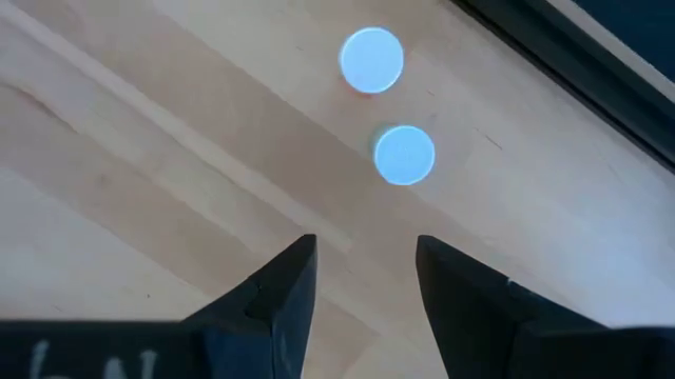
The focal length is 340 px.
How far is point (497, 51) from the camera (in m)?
0.19
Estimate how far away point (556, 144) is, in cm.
19.9
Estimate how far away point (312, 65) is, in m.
0.20
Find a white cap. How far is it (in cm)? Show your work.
Position in the image: (371, 53)
Edge pixels: (371, 26), (371, 93)
Apparent size = 93 − 26 = 67 px
True size ≈ 2.6 cm
Distance = focal length × true size / apparent size = 340 × 2.6 / 67 = 13.2 cm
